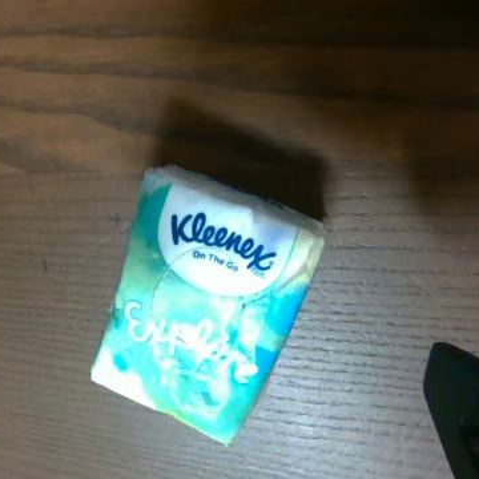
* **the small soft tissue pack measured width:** 4.8 cm.
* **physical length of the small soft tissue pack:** 6.8 cm.
